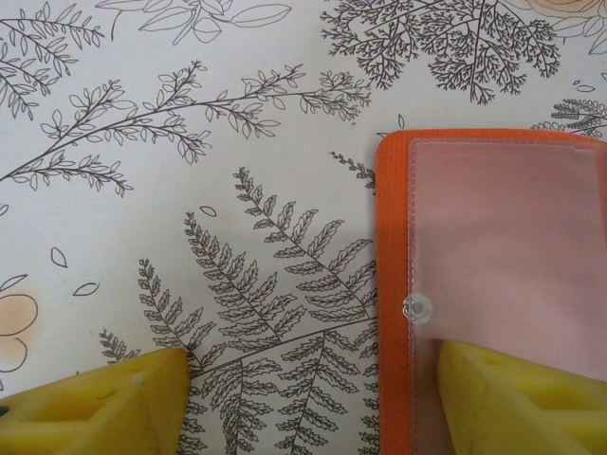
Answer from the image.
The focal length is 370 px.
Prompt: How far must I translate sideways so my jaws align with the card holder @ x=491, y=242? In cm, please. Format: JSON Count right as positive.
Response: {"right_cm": 5.1}

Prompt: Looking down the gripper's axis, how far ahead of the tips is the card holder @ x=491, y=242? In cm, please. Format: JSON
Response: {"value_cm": 2.3}

